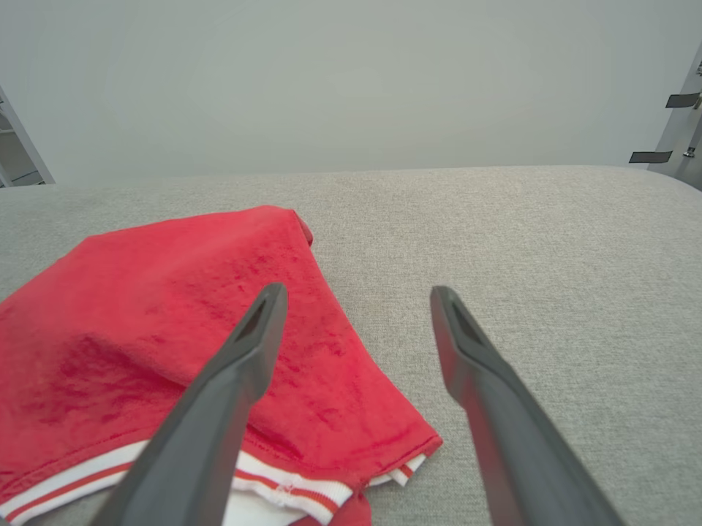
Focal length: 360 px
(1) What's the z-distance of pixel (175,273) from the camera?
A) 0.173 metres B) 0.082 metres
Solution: A
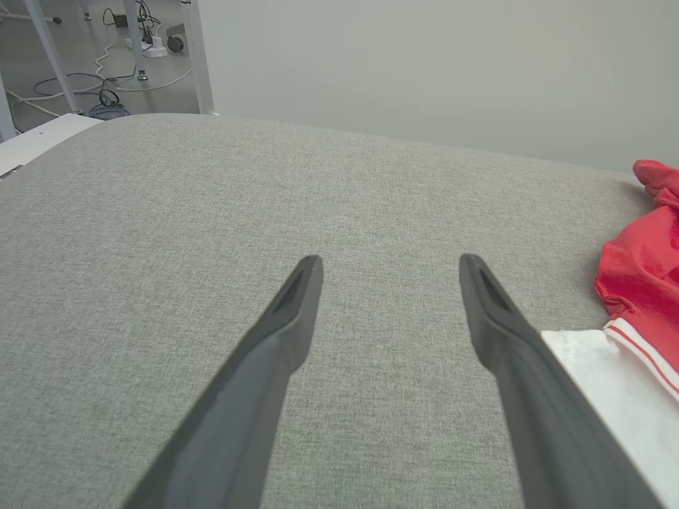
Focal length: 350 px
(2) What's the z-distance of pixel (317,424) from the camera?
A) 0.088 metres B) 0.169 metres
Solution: B
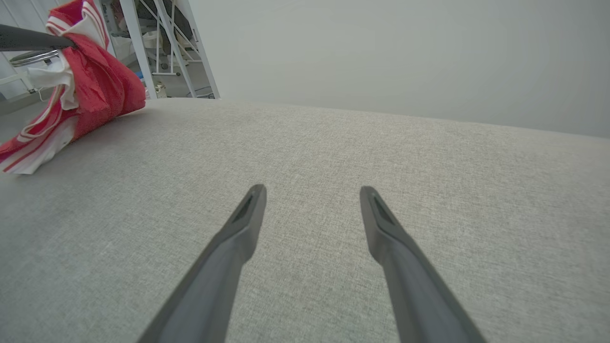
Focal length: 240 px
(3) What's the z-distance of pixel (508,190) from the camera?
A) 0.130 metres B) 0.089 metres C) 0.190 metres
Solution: C
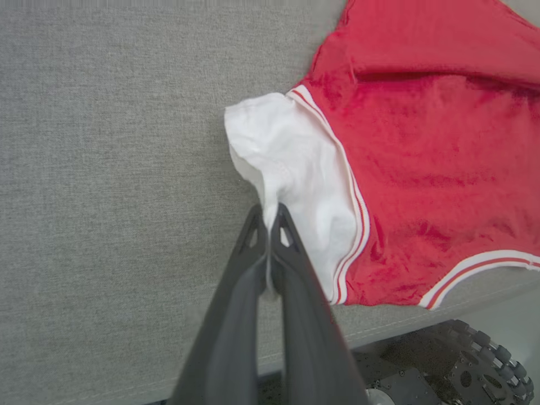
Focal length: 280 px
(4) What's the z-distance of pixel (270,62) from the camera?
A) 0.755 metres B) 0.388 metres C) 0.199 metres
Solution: C
